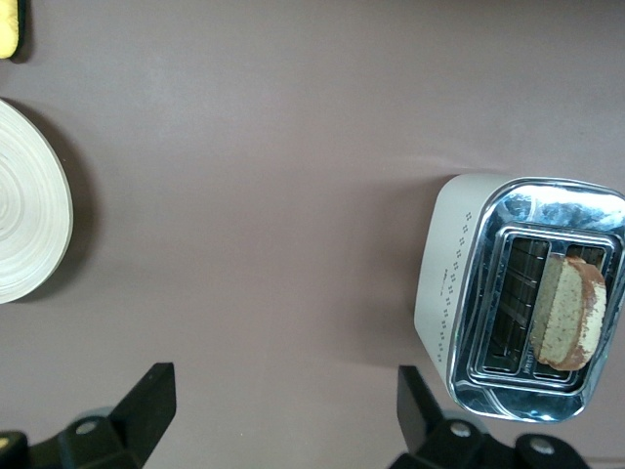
- How far is the toaster @ [498, 225] from the bread @ [569, 310]? Round it.
- 4 inches
- Please tell me how long the bread @ [569, 310] is. Round it.
- 4 inches
- The bread @ [569, 310] — depth? Round it.
- 13 inches
